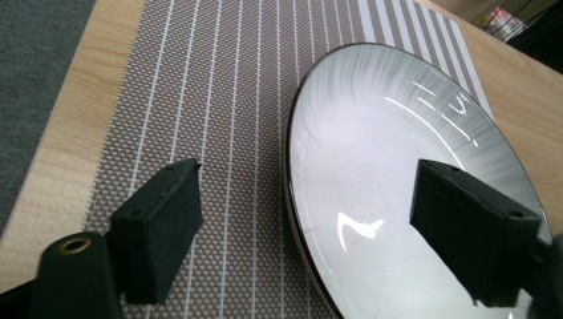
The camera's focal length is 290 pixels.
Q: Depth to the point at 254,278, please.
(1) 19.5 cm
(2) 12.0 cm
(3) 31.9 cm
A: 2
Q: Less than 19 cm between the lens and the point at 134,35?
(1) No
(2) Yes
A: 2
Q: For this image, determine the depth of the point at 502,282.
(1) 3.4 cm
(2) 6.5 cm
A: 2
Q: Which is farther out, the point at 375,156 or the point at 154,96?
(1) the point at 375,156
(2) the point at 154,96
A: 1
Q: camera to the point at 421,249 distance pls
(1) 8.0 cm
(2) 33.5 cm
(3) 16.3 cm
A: 3
